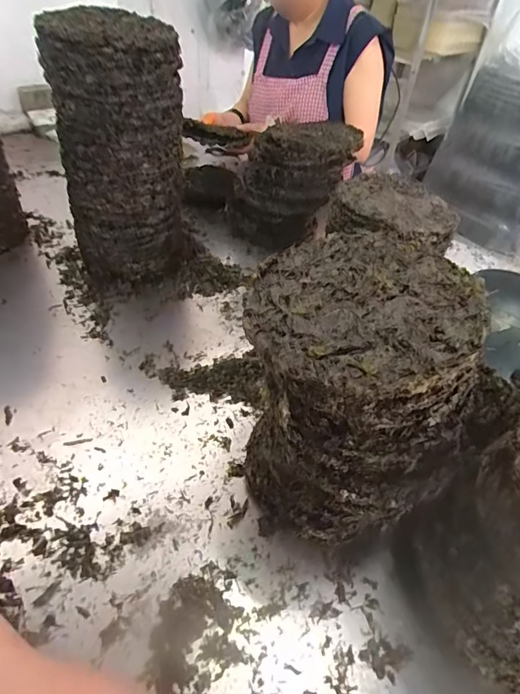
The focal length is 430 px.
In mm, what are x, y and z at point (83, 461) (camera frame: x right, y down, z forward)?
(-227, 148, 547)

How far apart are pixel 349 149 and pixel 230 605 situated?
798mm

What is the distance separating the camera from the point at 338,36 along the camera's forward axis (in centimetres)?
106.1

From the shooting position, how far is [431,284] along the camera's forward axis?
0.37 meters

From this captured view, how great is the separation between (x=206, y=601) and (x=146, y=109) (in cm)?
66.0

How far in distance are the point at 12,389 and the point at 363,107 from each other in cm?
107.0

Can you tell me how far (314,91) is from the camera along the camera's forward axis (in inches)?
43.24

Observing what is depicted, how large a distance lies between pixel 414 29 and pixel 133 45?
237.4 centimetres

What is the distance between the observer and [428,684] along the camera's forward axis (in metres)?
0.40

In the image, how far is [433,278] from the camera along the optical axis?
0.38 m

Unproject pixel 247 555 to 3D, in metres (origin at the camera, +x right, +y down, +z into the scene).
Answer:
(-0.014, 0.235, 0.475)

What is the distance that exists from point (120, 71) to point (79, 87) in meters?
0.06

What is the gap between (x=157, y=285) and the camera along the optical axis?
0.85 meters

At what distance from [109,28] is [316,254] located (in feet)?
1.61

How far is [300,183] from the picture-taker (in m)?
0.90

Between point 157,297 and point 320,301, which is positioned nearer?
point 320,301

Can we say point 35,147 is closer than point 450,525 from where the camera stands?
No

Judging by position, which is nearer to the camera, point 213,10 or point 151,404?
point 151,404

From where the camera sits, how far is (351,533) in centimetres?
47.8

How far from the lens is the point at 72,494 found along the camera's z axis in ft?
1.69

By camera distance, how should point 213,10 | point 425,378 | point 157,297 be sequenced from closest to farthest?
point 425,378
point 157,297
point 213,10

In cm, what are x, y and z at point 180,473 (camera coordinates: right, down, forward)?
(-10.2, 16.2, 54.3)

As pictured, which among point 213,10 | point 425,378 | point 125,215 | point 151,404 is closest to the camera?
point 425,378
